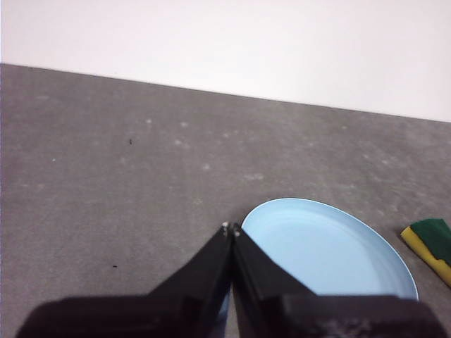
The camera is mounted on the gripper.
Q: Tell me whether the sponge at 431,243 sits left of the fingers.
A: No.
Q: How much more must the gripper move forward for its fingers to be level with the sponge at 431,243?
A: 250 millimetres.
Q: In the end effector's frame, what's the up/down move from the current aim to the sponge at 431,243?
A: Down by 169 millimetres.
